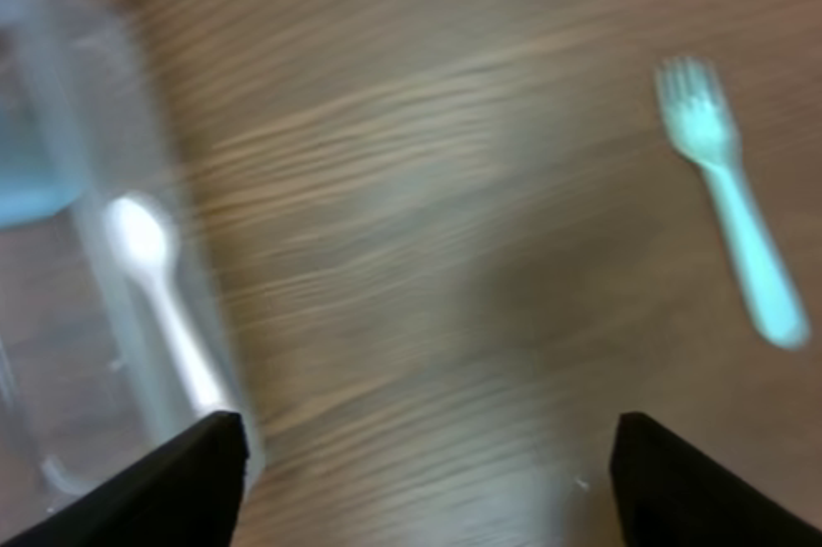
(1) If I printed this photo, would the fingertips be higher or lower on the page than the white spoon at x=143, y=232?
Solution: lower
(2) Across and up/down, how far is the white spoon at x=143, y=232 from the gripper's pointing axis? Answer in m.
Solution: left by 0.170 metres, down by 0.057 metres
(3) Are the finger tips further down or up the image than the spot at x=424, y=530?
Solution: up
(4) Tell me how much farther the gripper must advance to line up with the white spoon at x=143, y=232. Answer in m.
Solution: 0.228 metres
